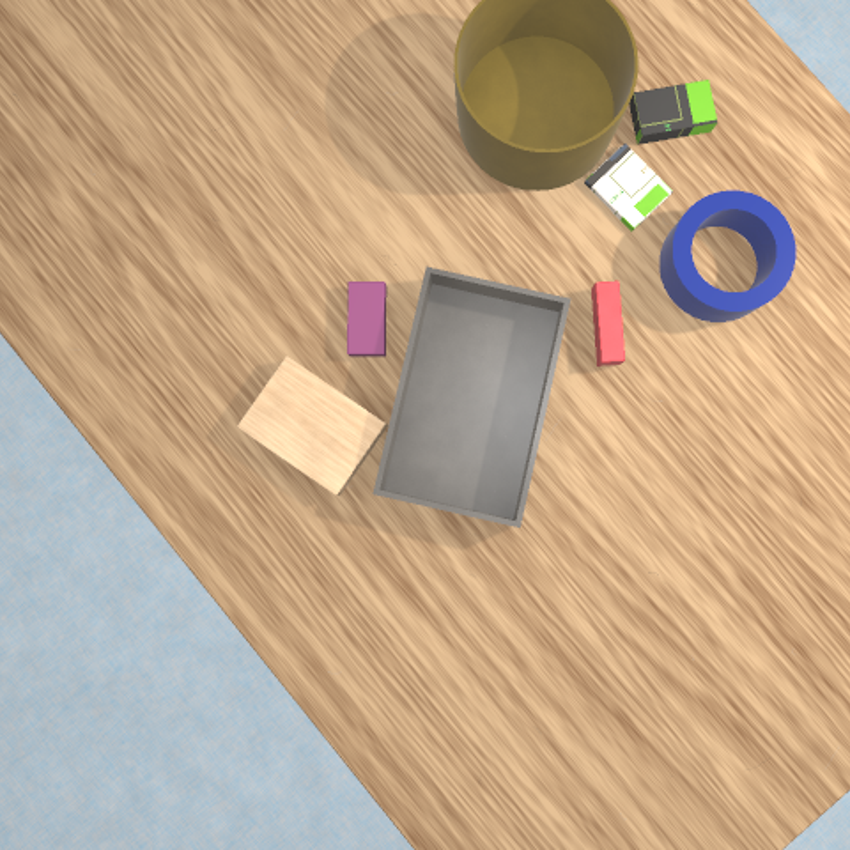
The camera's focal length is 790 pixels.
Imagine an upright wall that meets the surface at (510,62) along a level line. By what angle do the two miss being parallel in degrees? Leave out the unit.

90

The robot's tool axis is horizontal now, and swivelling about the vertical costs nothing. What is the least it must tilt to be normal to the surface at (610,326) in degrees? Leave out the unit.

89

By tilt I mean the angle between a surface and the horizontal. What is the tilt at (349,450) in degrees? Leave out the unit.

0

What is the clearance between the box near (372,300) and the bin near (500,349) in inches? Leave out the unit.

0.9

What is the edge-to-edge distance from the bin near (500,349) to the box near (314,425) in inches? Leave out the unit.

0.2

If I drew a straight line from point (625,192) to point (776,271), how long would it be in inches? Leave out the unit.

6.2

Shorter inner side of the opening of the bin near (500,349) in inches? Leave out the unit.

4.8

